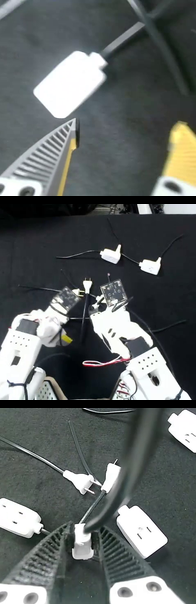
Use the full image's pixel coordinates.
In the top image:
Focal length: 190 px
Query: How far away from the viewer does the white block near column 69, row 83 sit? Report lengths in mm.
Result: Looks like 137 millimeters.
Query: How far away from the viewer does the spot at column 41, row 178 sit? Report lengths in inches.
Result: 3.1 inches, roughly.
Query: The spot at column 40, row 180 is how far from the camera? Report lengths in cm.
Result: I'd say 7.8 centimeters.
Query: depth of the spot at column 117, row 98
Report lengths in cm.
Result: I'd estimate 15.4 centimeters.
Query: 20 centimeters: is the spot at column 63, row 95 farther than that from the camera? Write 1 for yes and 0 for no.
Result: 0
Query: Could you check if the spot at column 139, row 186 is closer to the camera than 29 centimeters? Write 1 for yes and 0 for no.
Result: 1
